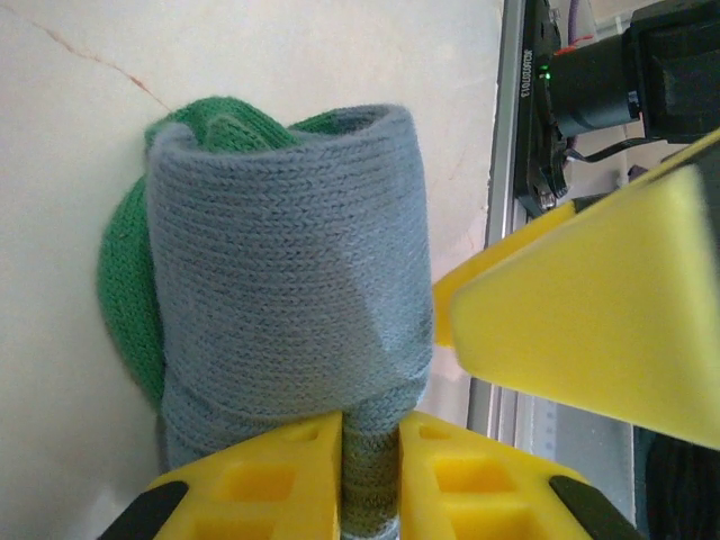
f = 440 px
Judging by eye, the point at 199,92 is 4.5 inches from the camera.
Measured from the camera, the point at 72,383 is 3.4 inches away.
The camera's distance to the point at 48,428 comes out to 3.3 inches.
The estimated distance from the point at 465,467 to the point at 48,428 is 3.0 inches.
